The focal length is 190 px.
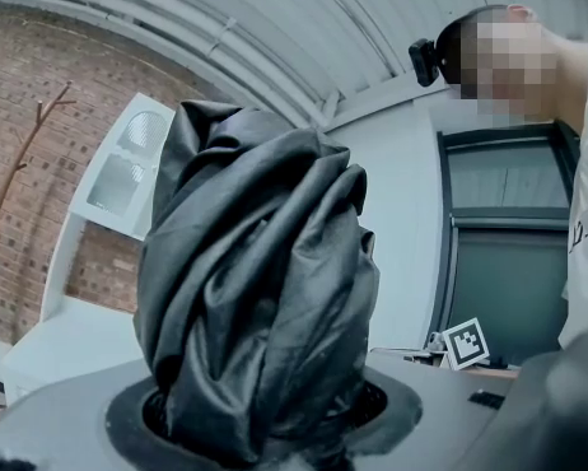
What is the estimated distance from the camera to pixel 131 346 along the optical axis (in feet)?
1.996

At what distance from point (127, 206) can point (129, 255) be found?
1.313ft

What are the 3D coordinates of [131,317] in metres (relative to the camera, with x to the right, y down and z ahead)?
(-0.908, 0.457, 0.790)

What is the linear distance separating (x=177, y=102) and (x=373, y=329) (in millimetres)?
1847

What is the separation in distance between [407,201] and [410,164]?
266mm

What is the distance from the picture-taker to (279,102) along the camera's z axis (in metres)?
1.328

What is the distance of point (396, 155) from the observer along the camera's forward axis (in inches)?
46.91

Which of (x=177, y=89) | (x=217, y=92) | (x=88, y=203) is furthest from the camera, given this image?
(x=217, y=92)

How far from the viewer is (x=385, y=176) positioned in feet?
3.927

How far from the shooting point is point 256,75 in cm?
119.4

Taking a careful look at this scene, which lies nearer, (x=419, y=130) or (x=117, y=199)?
(x=117, y=199)

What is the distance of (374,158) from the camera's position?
4.285ft

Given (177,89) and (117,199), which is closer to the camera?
(117,199)

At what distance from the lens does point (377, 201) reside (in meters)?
1.168

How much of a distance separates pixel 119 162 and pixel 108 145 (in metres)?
0.093

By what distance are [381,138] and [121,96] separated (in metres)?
1.794

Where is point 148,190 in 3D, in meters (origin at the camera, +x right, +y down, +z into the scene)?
(-0.634, -0.216, 0.697)

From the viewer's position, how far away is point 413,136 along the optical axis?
114.8cm

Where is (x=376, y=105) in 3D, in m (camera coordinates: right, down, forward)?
(0.667, -1.027, 1.353)

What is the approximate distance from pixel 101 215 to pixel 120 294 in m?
0.540

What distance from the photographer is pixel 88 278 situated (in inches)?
26.80

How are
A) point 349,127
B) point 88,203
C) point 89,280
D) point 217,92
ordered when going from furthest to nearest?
point 349,127, point 217,92, point 89,280, point 88,203

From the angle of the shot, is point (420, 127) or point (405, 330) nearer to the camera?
point (405, 330)
